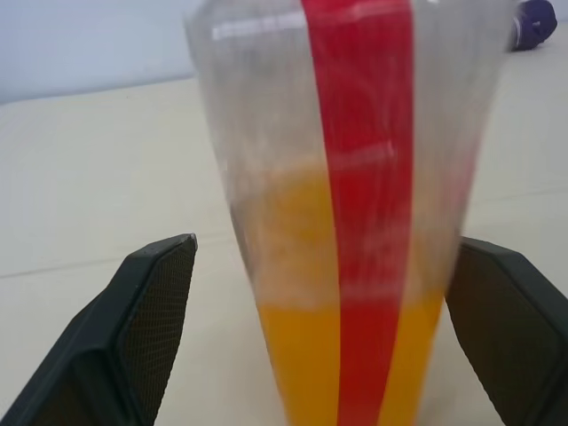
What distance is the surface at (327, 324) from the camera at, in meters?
0.070 meters
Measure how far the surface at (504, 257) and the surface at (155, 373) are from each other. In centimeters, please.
7.5 centimeters
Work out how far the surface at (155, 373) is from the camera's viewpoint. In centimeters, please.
6.9 centimeters
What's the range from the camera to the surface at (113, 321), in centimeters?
5.9 centimeters
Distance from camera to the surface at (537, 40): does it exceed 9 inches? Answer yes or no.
Yes
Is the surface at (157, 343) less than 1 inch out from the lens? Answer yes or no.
No
